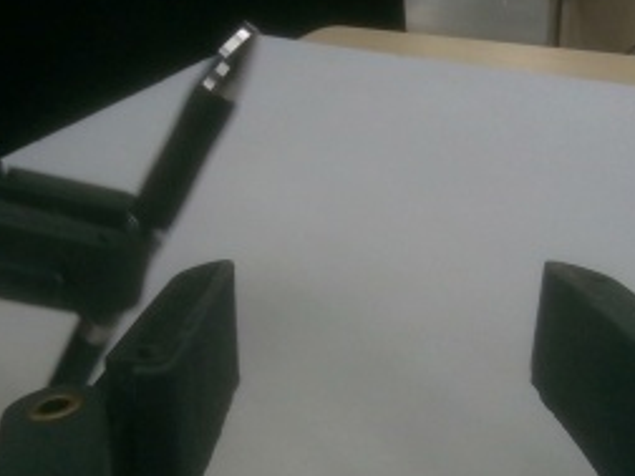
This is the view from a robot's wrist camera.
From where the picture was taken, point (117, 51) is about 832 mm away.
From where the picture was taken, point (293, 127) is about 391 mm away.
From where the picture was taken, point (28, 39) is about 713 mm away.
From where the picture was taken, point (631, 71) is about 390 mm away.
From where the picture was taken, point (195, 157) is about 137 mm away.
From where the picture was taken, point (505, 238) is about 250 mm away.
